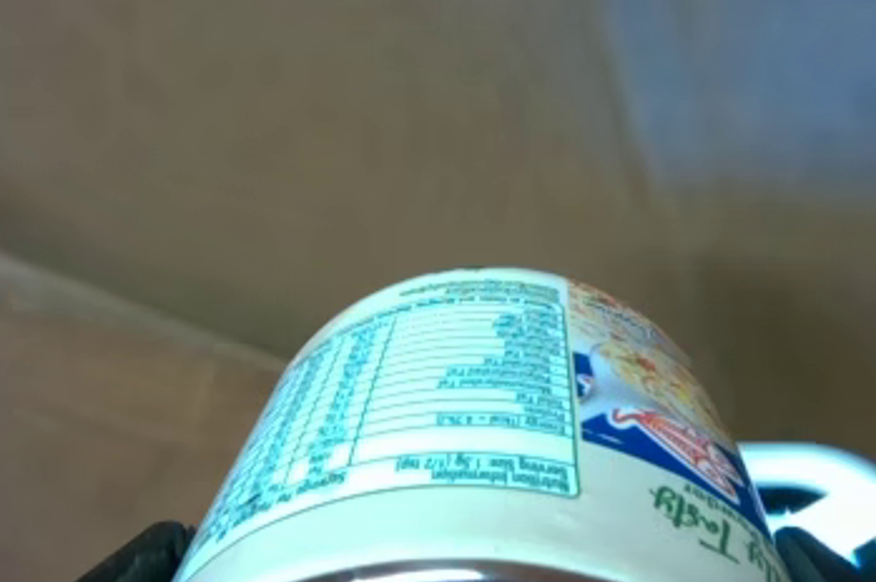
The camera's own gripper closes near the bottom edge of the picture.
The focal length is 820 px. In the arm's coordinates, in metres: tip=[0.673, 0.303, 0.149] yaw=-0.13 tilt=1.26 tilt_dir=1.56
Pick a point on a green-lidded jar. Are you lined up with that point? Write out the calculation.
Green-lidded jar: pixel (480, 560)
Going straight down, the gripper lands at: (485, 568)
Gap right in the image ≈ 0.010 m
Gap up in the image ≈ -0.014 m
Image right, in the arm's axes = (cos(yaw), sin(yaw)) = (cos(-0.13), sin(-0.13)) = (0.992, -0.130)
Image up, in the arm's axes = (-sin(yaw), cos(yaw)) = (0.130, 0.992)
Move = gap right * image right + gap up * image up = 0.010 * (0.992, -0.130) + (-0.014) * (0.130, 0.992) = (0.008, -0.015) m
Goal = tip + move = (0.673, 0.303) + (0.008, -0.015) = (0.681, 0.288) m
Distance to move = sqrt(0.008^2 + (-0.015)^2) = 0.017 m
Lined up (within 0.02 m)? 0.017 < 0.02, so yes
